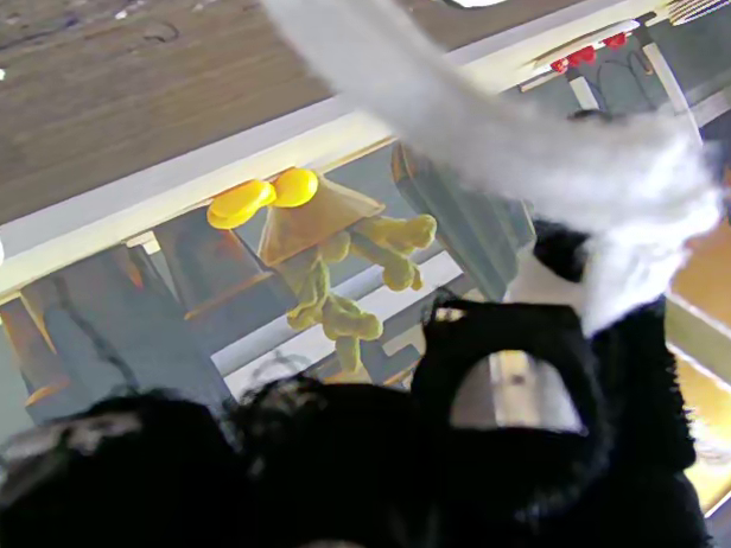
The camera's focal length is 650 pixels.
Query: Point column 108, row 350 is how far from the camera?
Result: about 43.6 centimeters
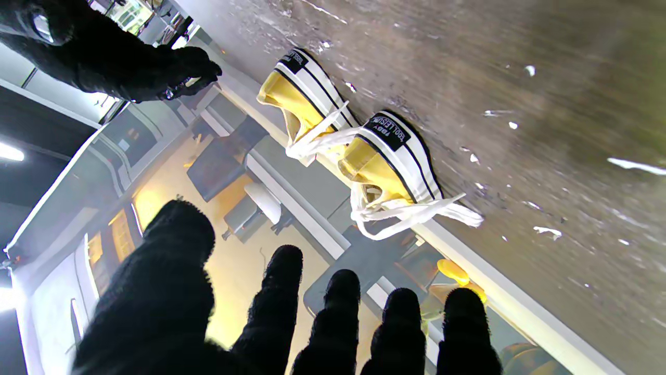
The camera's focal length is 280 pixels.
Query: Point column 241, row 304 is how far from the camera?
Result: about 58.4 centimeters
